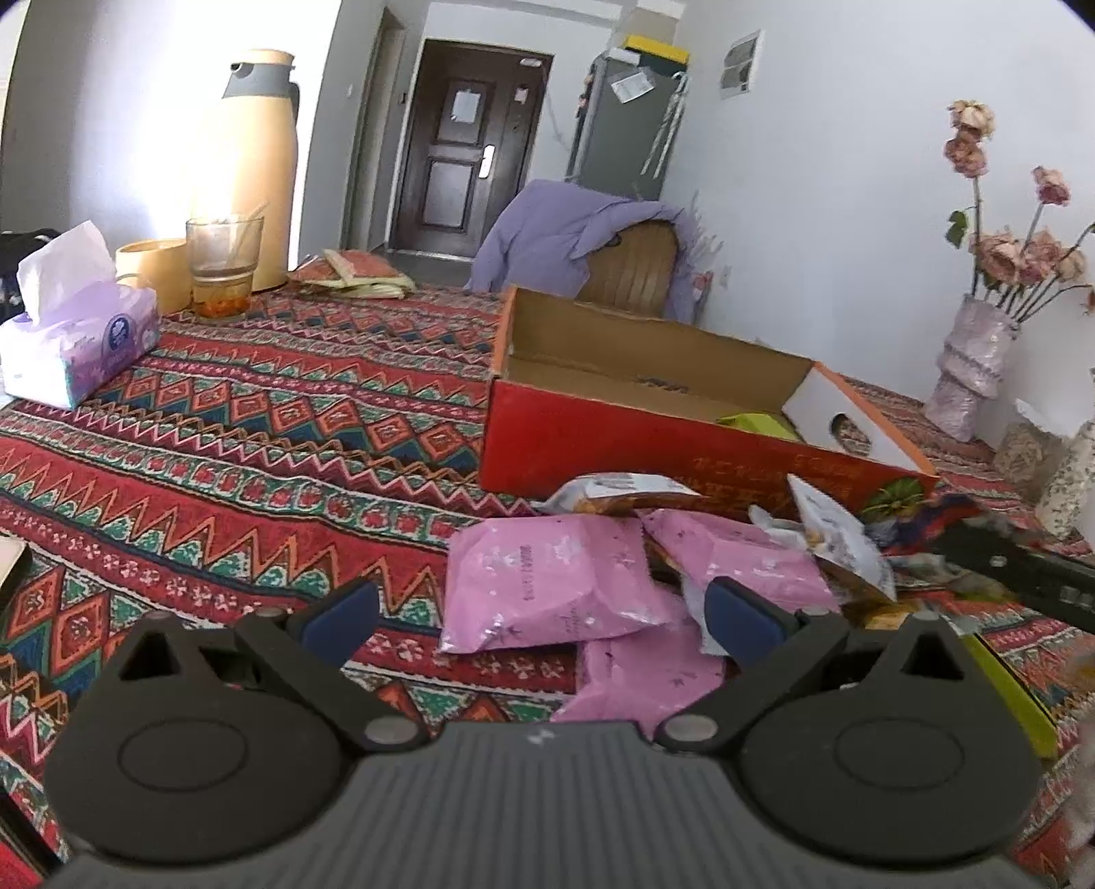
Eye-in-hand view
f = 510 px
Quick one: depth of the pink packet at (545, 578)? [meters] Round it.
0.19m

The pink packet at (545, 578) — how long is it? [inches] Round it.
3in

